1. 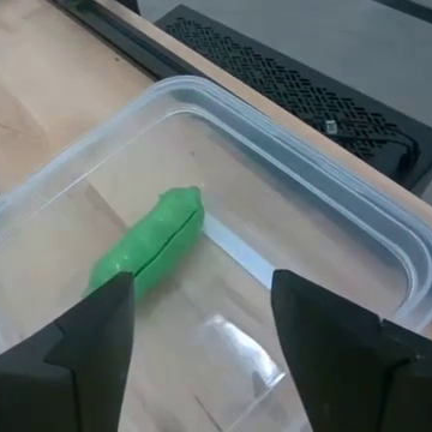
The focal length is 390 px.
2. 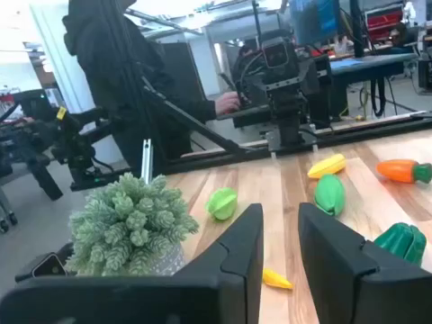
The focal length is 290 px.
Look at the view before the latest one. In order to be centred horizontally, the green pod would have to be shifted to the right.
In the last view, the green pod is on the right.
